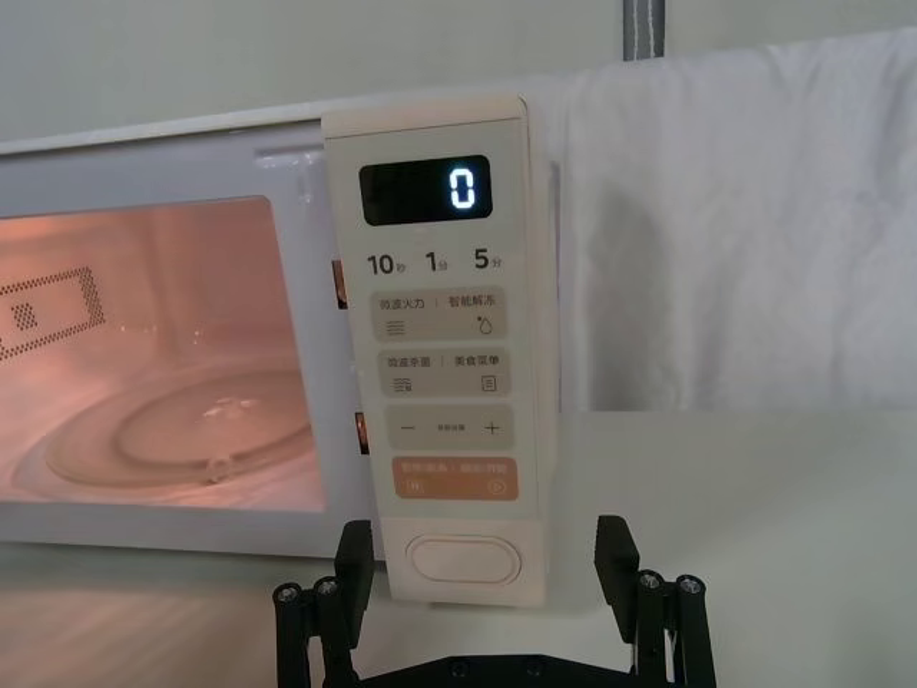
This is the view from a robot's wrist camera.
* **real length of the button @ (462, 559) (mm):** 55
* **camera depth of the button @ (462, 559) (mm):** 277
